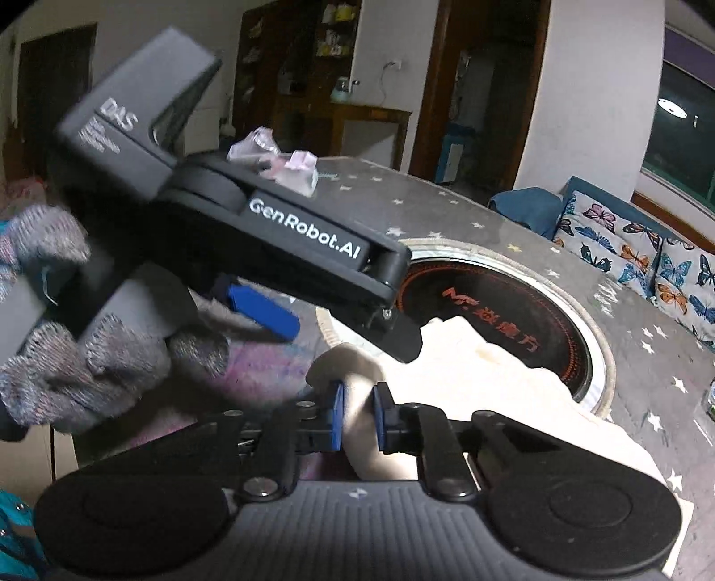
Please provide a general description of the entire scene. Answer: The photograph shows an indoor room in which a gripper is holding a piece of cream cloth over a grey table decorated with white stars. A second black device, held by a gloved hand, extends in from the left. Cushions with a butterfly pattern, doorways and wooden furniture are visible in the background.
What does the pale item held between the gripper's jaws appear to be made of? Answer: It appears to be made of soft fabric.
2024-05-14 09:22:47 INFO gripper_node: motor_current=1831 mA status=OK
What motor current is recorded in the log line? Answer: The recorded motor current is 1831 mA.
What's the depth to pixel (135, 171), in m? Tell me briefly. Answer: 0.09 metres or so.
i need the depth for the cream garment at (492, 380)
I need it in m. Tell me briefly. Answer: 0.20 metres.
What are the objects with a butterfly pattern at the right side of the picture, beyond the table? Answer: They are cushions.
